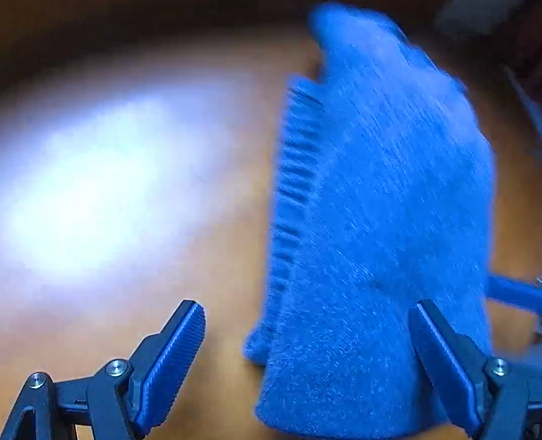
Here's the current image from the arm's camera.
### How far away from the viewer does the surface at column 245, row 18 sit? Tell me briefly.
The depth is 26.6 cm.

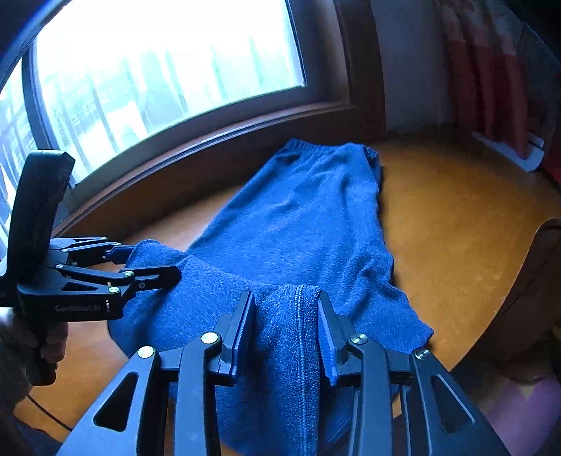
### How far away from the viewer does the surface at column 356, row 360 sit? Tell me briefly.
The depth is 7.2 cm.

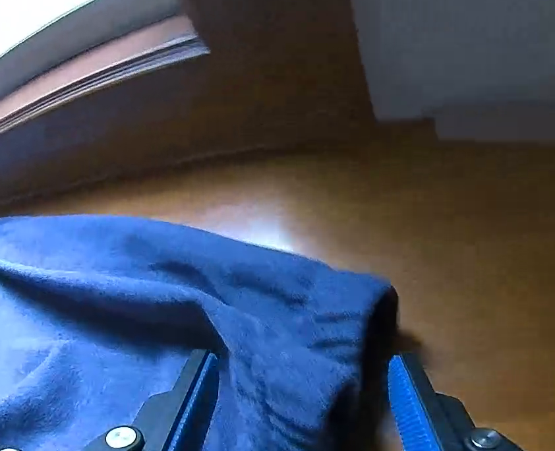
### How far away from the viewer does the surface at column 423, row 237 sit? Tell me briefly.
The depth is 21.3 cm.

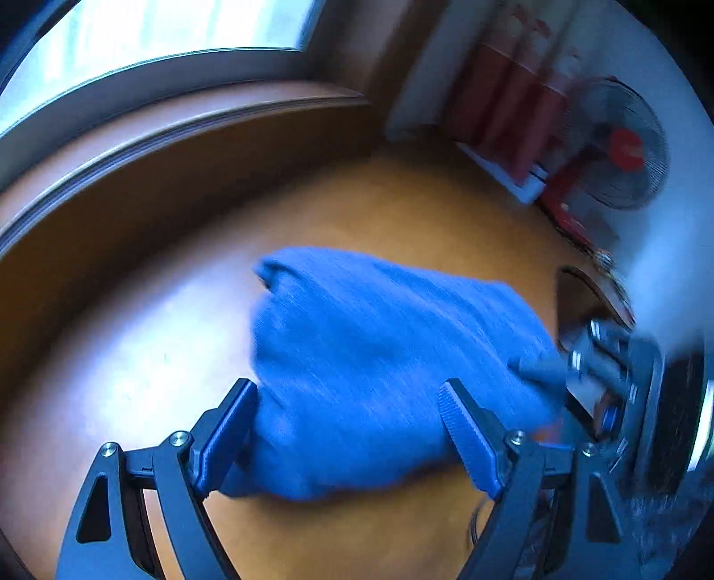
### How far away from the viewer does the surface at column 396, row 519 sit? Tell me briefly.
The depth is 17.5 cm.

